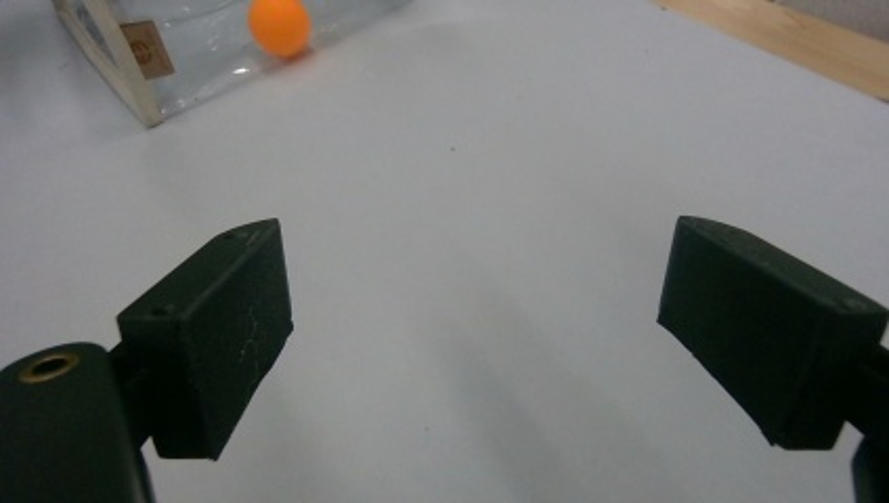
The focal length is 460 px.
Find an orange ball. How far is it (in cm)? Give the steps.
Pixel: (279, 22)
Opposite edges: (250, 28), (309, 28)
Size in the image = 309 - 250 = 59 px
Real size ≈ 3.8 cm
Distance from the camera = focal length * real size / size in the image = 460 * 3.8 / 59 = 29.6 cm
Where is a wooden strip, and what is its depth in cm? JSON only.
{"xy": [837, 53], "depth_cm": 31.3}
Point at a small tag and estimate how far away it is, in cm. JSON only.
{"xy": [139, 32], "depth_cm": 25.7}
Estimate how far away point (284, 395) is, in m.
0.185
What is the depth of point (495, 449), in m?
0.167
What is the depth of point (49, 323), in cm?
21.2
